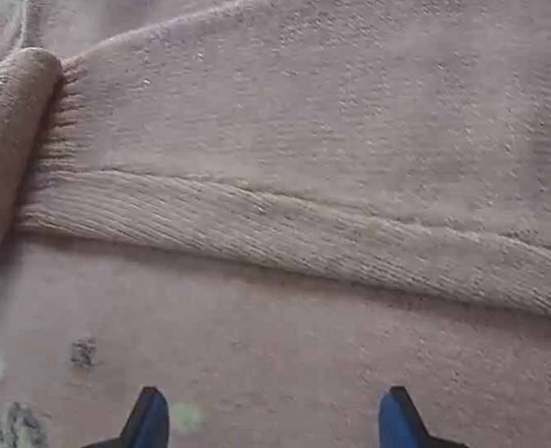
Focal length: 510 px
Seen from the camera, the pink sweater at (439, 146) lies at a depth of 16.5 cm.
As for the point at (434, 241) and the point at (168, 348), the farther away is the point at (168, 348).
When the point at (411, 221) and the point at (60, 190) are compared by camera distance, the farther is the point at (60, 190).
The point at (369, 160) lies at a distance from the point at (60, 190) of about 14.1 cm.
